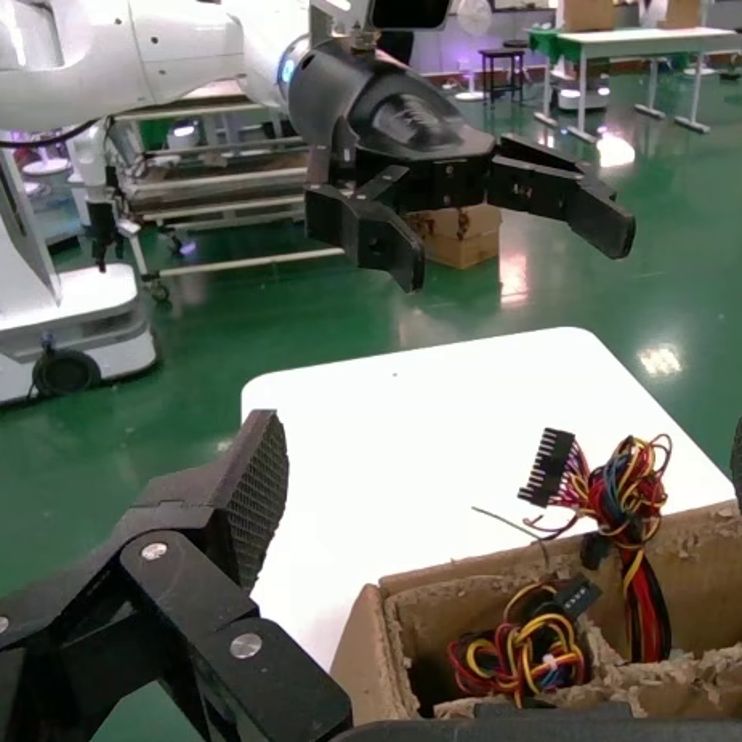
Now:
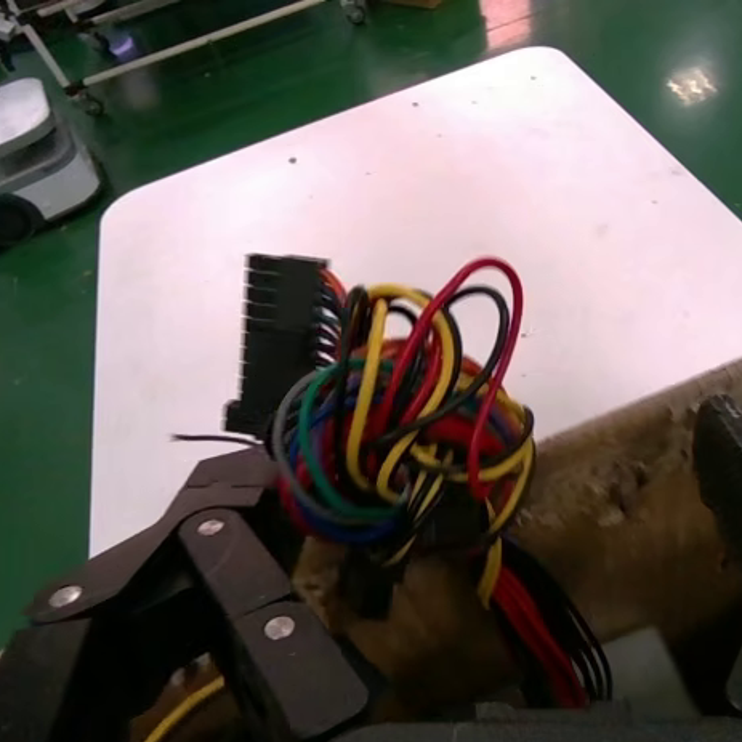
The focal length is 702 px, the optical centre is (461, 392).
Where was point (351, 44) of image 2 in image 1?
[389, 284]
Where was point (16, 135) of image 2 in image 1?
[105, 307]
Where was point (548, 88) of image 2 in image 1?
[583, 357]
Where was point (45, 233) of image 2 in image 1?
[97, 389]
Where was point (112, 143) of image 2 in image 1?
[167, 325]
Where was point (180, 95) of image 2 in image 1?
[228, 296]
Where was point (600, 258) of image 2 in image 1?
hidden
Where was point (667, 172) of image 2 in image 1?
[665, 426]
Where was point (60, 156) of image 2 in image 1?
[132, 329]
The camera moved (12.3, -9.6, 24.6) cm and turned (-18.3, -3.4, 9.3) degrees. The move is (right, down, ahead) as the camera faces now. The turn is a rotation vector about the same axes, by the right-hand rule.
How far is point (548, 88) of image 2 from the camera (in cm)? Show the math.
Match in image 1: (583, 357)
Lens distortion: small
Corrected for the turn = (583, 357) rotated by (18.3, 3.4, -9.3) degrees = (610, 94)
Disparity in x = 610 - 548 = 62 px
Pixels from centre = 610 - 461 = 149 px
Depth = (focal length * move right - pixels from centre * move ahead) / disparity = (702 * 12.3 - 149 * 24.6) / 62 = (8634.6 - 3665.4) / 62 = 4969.2 / 62 = 80.1 cm
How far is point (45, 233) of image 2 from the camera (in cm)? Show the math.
Match in image 1: (97, 389)
Lens distortion: small
Corrected for the turn = (97, 389) rotated by (18.3, 3.4, -9.3) degrees = (121, 219)
Disparity in x = 121 - 45 = 76 px
Pixels from centre = 121 - 461 = -340 px
Depth = (focal length * move right - pixels from centre * move ahead) / disparity = (702 * 12.3 - (-340) * 24.6) / 76 = (8634.6 - (-8364)) / 76 = 16998.6 / 76 = 223.7 cm
